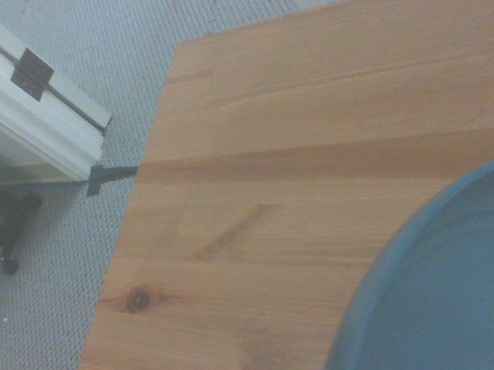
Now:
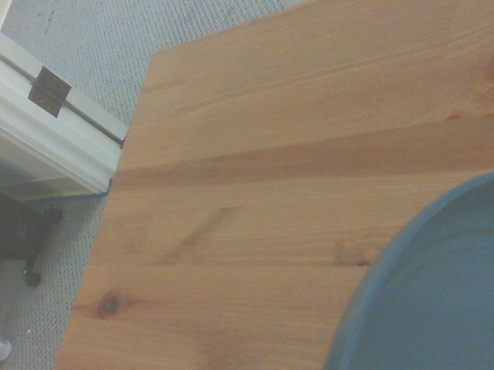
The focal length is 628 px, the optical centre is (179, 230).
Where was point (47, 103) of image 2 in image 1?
[29, 86]
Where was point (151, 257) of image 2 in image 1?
[183, 252]
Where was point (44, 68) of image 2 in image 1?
[27, 49]
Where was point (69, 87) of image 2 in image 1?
[52, 71]
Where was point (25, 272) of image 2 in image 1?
[2, 259]
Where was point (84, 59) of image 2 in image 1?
[64, 43]
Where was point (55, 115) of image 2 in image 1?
[38, 99]
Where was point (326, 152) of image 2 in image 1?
[372, 152]
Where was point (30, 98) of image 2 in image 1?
[13, 80]
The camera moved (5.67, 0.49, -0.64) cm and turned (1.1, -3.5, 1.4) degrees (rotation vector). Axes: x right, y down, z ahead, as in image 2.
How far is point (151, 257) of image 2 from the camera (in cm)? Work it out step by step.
Same point in image 1: (183, 252)
Lens distortion: small
Corrected for the turn = (183, 252) rotated by (-1.1, 3.5, -1.4) degrees = (222, 264)
Disparity in x = 222 - 151 = 71 px
Pixels from centre = 222 - 179 = 43 px
Depth = (focal length * move right - pixels from centre * move ahead) / disparity = (628 * 5.67 - 43 * (-0.64)) / 71 = (3560.76 - (-27.52)) / 71 = 3588.28 / 71 = 50.5 cm
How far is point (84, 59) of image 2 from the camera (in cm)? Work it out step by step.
Same point in image 1: (64, 43)
Lens distortion: small
Corrected for the turn = (64, 43) rotated by (-1.1, 3.5, -1.4) degrees = (99, 60)
Disparity in x = 99 - 84 = 15 px
Pixels from centre = 99 - 179 = -80 px
Depth = (focal length * move right - pixels from centre * move ahead) / disparity = (628 * 5.67 - (-80) * (-0.64)) / 15 = (3560.76 - 51.2) / 15 = 3509.56 / 15 = 234.0 cm
